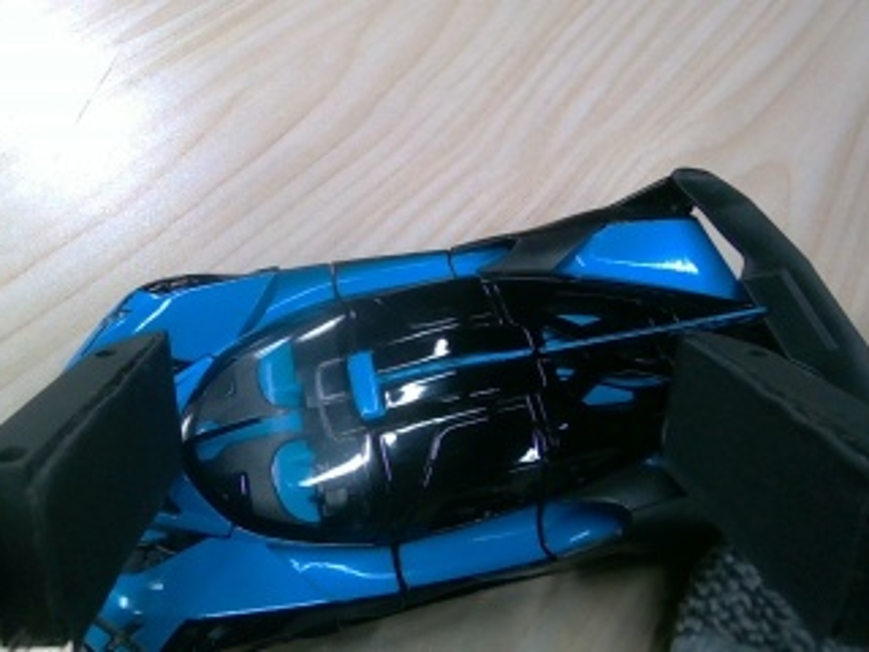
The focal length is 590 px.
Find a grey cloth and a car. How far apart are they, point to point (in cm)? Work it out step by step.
Grey cloth: pixel (737, 618), depth ≈ 9.2 cm
Car: pixel (422, 397), depth ≈ 9.3 cm
Gap in the image plane ≈ 6.1 cm
Depth gap = 9.3 - 9.2 = 0.1 cm
Total distance = √(gap in the image plane² + depth gap²) = √(6.1² + 0.1²) = 6.1 cm
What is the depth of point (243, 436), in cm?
10.0
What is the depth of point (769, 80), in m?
0.191
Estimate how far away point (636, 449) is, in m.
0.098
